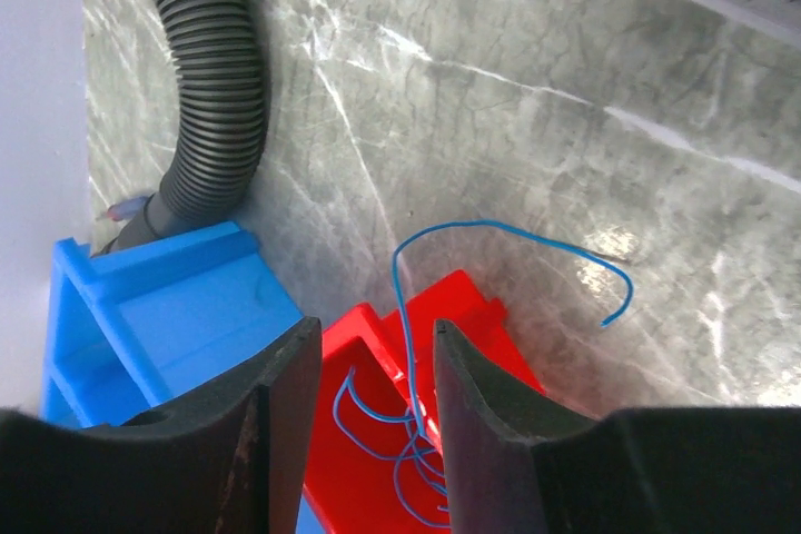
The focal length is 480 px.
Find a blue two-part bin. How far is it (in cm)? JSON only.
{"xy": [174, 306], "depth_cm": 27.9}
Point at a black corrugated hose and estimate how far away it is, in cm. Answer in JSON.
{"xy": [209, 27], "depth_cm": 24.6}
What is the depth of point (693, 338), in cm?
18.4
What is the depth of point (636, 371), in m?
0.202
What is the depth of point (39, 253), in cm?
49.7
